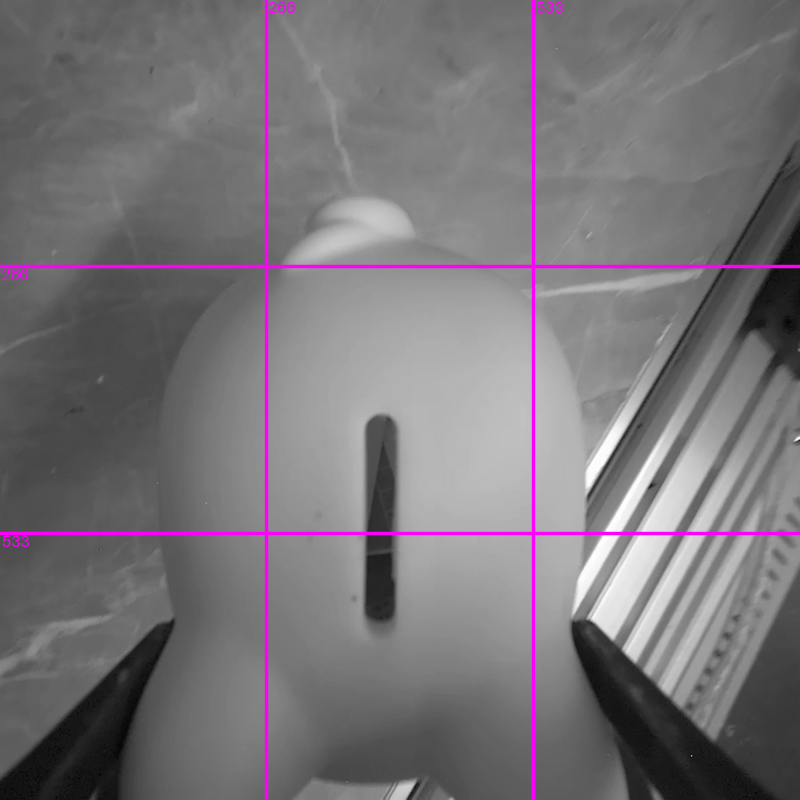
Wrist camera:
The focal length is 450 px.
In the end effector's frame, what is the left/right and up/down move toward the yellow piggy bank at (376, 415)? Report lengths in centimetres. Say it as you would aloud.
left: zero centimetres and up: six centimetres
